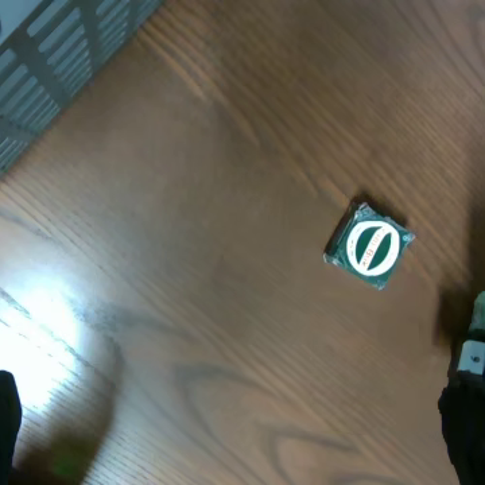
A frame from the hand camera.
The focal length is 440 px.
Exercise: find the lateral displacement from the fingertips to the teal packet. [cm] Roughly is fine. right 13 centimeters
find the forward offset of the teal packet from the fingertips along the tool axis
[cm] Roughly is fine. 30 centimeters
